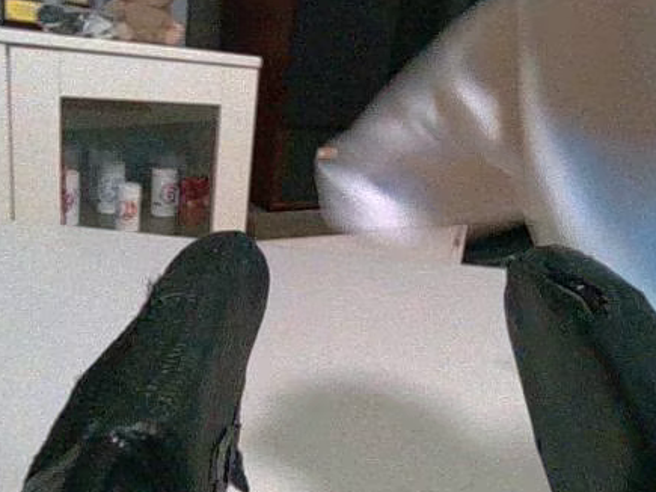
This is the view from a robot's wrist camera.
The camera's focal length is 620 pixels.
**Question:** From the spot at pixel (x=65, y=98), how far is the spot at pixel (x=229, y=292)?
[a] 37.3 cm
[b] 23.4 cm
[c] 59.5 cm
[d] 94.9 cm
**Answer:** d

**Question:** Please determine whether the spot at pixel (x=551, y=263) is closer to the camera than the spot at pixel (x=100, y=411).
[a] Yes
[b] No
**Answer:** b

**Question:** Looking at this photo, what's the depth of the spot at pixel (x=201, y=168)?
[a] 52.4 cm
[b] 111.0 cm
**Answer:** b

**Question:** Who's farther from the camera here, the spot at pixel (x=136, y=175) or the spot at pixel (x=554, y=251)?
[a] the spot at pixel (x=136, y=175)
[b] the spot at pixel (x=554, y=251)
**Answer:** a

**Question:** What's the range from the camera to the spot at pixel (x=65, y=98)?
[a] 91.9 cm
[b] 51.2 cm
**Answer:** a

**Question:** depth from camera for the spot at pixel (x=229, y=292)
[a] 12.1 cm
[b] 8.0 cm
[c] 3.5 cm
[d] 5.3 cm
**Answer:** b

